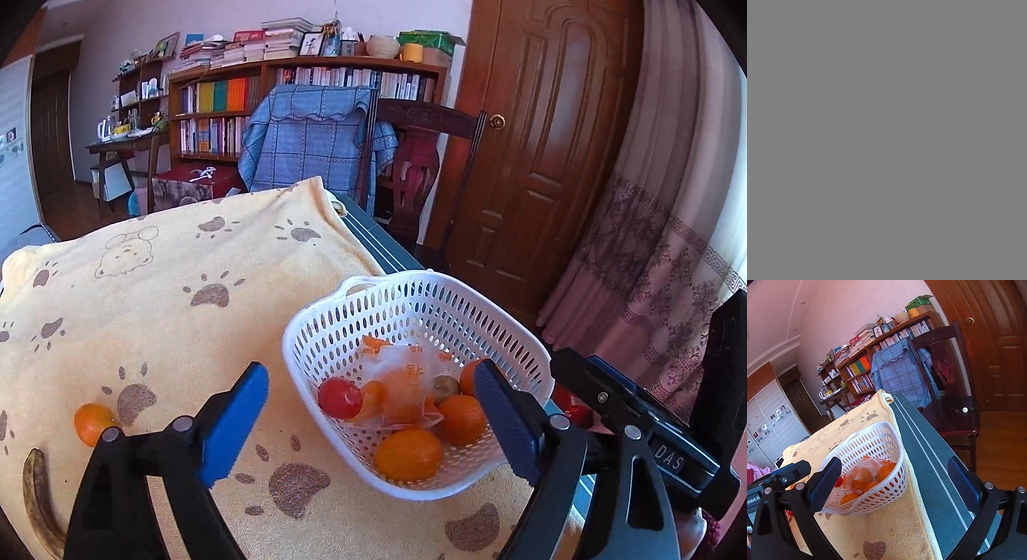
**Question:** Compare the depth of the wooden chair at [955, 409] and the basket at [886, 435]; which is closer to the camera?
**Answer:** the basket

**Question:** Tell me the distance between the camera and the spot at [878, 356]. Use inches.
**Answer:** 44.4 inches

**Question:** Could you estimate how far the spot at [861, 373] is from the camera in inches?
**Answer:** 66.4 inches

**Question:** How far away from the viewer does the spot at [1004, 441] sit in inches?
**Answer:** 29.8 inches

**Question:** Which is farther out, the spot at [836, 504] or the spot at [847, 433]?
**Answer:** the spot at [847, 433]

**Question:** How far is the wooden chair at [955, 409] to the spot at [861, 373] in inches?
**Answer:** 52.5 inches

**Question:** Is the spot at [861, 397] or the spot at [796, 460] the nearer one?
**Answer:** the spot at [796, 460]

